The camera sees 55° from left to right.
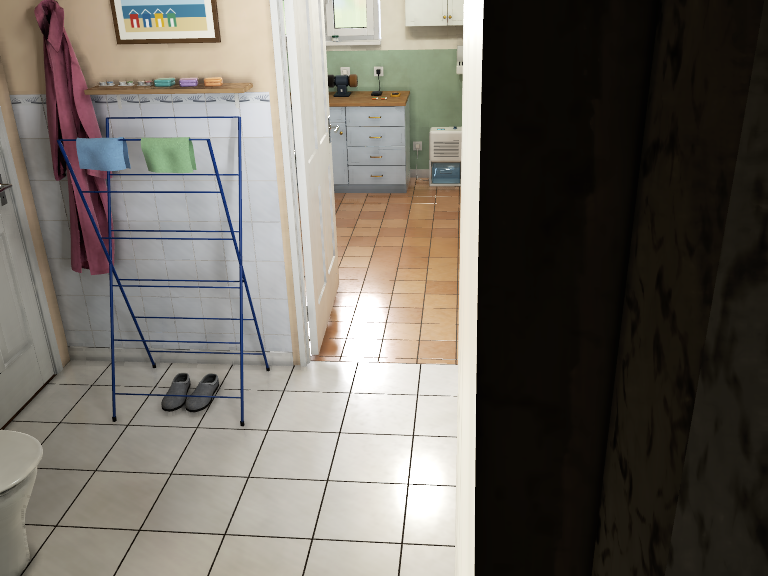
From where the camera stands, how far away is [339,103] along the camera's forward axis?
20.089 ft

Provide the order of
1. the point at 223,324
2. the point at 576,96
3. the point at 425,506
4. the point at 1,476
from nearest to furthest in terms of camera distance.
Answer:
the point at 576,96 → the point at 1,476 → the point at 425,506 → the point at 223,324

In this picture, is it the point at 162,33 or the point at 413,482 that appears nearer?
the point at 413,482

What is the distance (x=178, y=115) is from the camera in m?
3.302

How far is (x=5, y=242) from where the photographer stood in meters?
3.348

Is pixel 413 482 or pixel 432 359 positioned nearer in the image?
pixel 413 482

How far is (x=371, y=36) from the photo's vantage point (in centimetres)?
651.4

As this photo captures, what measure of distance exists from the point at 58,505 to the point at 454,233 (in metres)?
3.432

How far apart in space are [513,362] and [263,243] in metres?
3.070

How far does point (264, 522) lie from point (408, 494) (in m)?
0.557

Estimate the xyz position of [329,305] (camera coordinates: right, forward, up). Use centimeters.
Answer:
(-31.5, 426.1, -10.1)

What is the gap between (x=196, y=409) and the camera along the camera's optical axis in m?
3.410

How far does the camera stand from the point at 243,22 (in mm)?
3111

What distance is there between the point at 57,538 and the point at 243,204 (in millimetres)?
1602

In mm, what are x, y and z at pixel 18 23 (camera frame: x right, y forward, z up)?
(-1591, 3205, 1151)

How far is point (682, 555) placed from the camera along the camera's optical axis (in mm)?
368

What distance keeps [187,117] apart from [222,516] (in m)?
1.681

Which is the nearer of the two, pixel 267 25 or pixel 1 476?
pixel 1 476

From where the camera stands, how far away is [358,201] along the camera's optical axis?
20.616 feet

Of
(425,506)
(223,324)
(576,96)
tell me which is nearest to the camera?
(576,96)

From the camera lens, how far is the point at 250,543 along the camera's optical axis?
2.641 meters

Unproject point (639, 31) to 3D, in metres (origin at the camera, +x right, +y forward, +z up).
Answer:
(0.151, 0.435, 0.152)

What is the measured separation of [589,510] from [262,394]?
3.069 meters
